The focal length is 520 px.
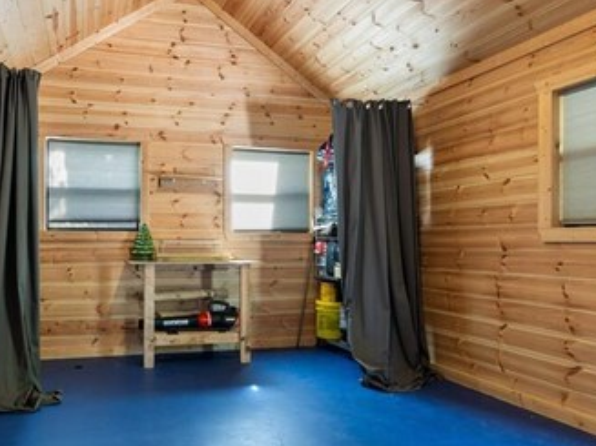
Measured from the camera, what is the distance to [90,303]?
14.3ft

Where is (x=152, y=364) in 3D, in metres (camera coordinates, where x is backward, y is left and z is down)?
(-4.12, 1.22, 1.18)

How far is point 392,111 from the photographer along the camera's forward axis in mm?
4303

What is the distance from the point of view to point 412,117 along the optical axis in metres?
4.52

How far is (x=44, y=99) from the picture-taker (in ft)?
14.3

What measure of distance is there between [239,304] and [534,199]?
2358 mm

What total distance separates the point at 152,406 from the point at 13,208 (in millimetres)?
1571

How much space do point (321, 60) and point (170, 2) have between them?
1498 millimetres

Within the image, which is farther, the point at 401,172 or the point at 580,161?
the point at 401,172

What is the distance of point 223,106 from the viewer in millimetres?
4976

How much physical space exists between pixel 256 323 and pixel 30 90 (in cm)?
291

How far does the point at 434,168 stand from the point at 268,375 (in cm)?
212

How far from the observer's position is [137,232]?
4.58 metres

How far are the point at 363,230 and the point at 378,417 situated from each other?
1410 mm

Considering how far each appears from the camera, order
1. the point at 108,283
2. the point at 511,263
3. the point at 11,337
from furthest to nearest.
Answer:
the point at 108,283 → the point at 511,263 → the point at 11,337

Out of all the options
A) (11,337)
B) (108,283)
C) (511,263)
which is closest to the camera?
(11,337)

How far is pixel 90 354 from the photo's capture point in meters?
4.33

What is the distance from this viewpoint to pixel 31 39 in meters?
3.76

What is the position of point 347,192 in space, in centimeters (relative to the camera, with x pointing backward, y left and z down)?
(-414, -34, -23)

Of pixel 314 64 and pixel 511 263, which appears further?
pixel 314 64

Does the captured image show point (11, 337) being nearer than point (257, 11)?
Yes

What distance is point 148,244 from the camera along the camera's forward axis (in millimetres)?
4395

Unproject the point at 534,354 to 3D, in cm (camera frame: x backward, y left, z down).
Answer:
(-352, -145, 84)
